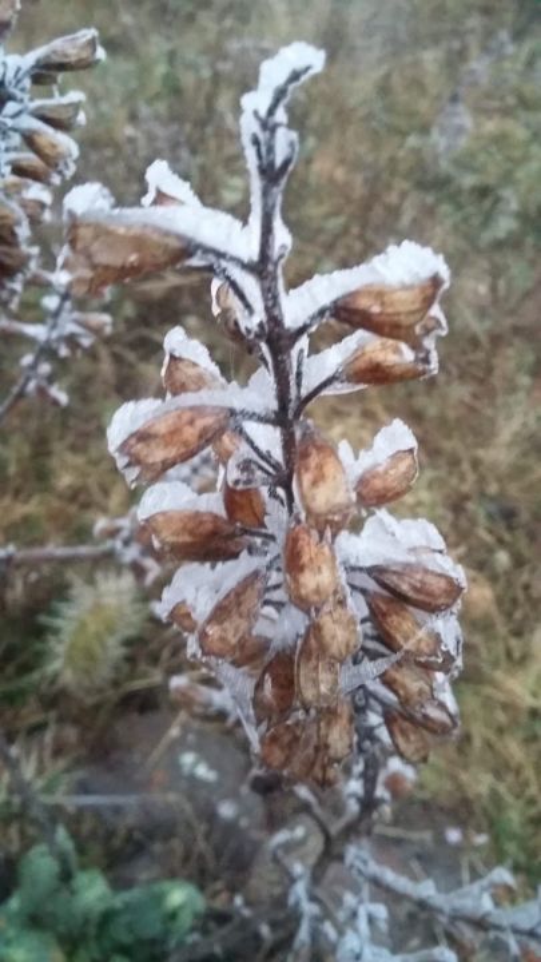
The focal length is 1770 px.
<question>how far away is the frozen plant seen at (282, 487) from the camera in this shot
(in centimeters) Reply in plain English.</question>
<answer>The frozen plant seen at (282, 487) is at a depth of 19.0 cm.</answer>
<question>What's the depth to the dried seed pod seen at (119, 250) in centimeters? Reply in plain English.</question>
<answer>Looking through the camera, the dried seed pod seen at (119, 250) is about 16.6 cm away.</answer>
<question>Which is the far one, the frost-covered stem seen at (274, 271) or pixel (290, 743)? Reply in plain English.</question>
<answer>Ranking the frost-covered stem seen at (274, 271) and pixel (290, 743) by depth, the farther comes out as pixel (290, 743).</answer>
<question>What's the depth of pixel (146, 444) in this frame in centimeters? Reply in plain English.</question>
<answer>The depth of pixel (146, 444) is 18.2 cm.</answer>
